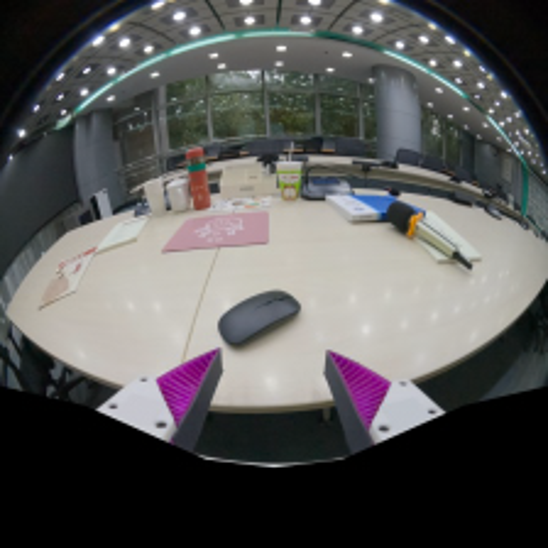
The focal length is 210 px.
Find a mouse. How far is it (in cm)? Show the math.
Pixel: (258, 316)
Edges: (220, 335), (292, 297)
Size in the image = √((292 - 220)² + (335 - 297)²) = 81 px
Physical size ≈ 10.6 cm
Distance from the camera = focal length · physical size / size in the image = 210 · 10.6 / 81 = 27.5 cm
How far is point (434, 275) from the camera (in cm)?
33.6
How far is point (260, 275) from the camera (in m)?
0.368
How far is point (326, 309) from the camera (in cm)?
29.3
